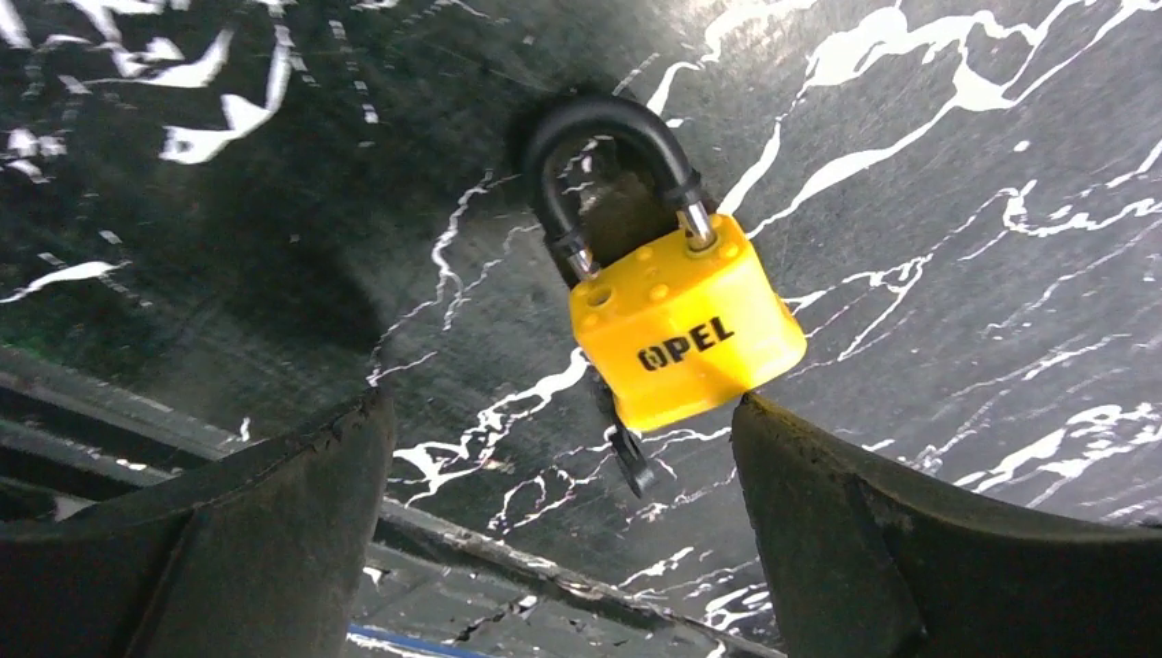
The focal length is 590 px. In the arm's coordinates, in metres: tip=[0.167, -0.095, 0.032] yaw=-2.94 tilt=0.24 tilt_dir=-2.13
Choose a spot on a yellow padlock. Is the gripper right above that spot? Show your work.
Yellow padlock: at (688, 335)
Spot straight below the gripper: (549, 348)
Error right in the image ≈ 0.028 m
Error up in the image ≈ 0.025 m
Image right, in the arm's axes = (cos(yaw), sin(yaw)) = (cos(-2.94), sin(-2.94)) = (-0.980, -0.200)
Image up, in the arm's axes = (-sin(yaw), cos(yaw)) = (0.200, -0.980)
Move = error right · image right + error up · image up = 0.028 · (-0.980, -0.200) + 0.025 · (0.200, -0.980) = (-0.022, -0.030) m
New position = tip + move = (0.167, -0.095) + (-0.022, -0.030) = (0.145, -0.125) m
Distance to move = √((-0.022)² + (-0.030)²) = 0.037 m
Lined up (within 0.02 m)? 0.037 ≥ 0.02, so no
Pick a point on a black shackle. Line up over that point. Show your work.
Black shackle: at (591, 115)
Spot straight below the gripper: (549, 348)
Error right in the image ≈ 0.009 m
Error up in the image ≈ 0.068 m
Image right, in the arm's axes = (cos(yaw), sin(yaw)) = (cos(-2.94), sin(-2.94)) = (-0.980, -0.200)
Image up, in the arm's axes = (-sin(yaw), cos(yaw)) = (0.200, -0.980)
Move = error right · image right + error up · image up = 0.009 · (-0.980, -0.200) + 0.068 · (0.200, -0.980) = (0.005, -0.068) m
New position = tip + move = (0.167, -0.095) + (0.005, -0.068) = (0.172, -0.163) m
Distance to move = √(0.005² + (-0.068)²) = 0.068 m
Lined up already (within 0.02 m)? 0.068 ≥ 0.02, so no
